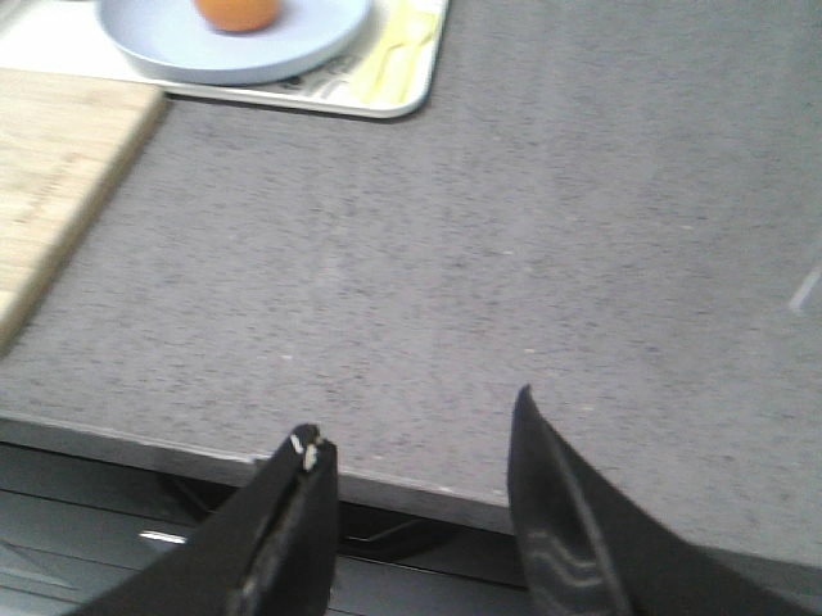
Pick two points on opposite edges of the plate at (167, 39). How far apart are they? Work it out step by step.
Real size ≈ 18.9 cm
Opposite edges: (114, 42), (351, 42)
Size in the image = 351 - 114 = 237 px
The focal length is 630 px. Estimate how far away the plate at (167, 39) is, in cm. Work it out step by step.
Distance from the camera = focal length · real size / size in the image = 630 · 18.9 / 237 = 50.2 cm
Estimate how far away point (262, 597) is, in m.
0.07
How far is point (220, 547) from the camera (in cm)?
7.4
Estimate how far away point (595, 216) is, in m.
0.42
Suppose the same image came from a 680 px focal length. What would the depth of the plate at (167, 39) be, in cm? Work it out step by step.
Distance from the camera = focal length · real size / size in the image = 680 · 18.9 / 237 = 54.2 cm
